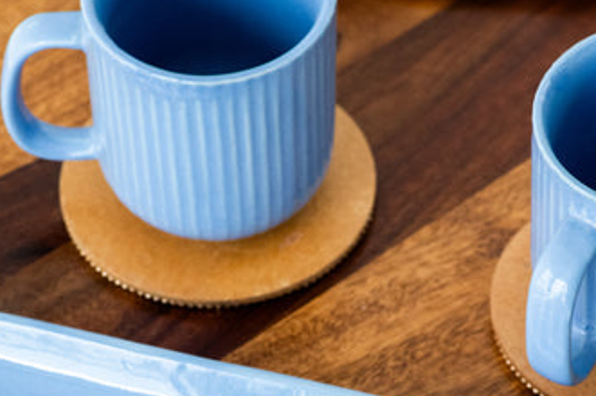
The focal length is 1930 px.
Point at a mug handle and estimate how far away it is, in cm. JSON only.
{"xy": [559, 306], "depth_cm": 58.1}
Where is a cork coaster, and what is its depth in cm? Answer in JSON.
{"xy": [225, 258], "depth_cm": 68.0}
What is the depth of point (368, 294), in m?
0.674
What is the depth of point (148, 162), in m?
0.638
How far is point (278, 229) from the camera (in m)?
0.688
